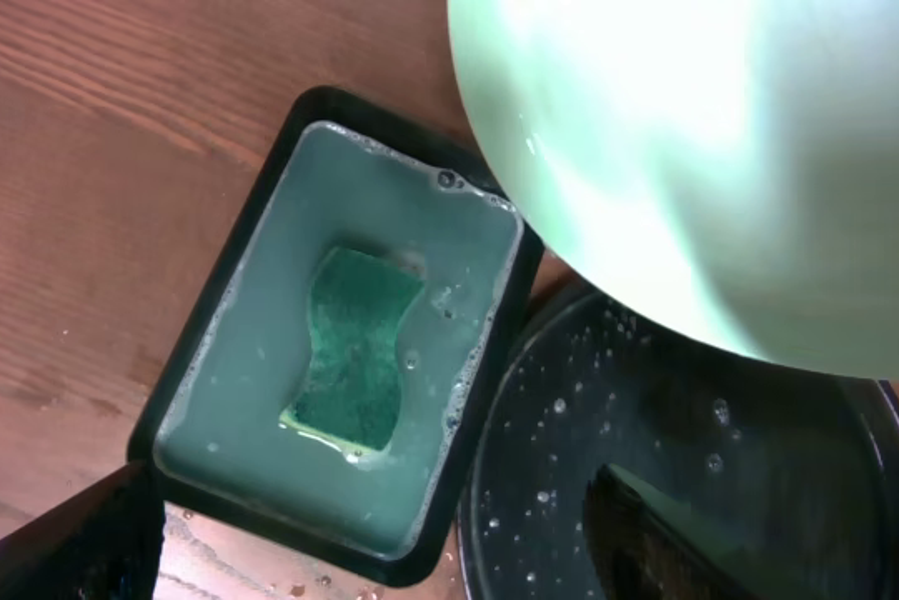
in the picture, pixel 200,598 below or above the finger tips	below
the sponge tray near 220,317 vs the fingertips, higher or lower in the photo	higher
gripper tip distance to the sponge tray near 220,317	0.27m
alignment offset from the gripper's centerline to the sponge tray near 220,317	0.10m left, then 0.09m down
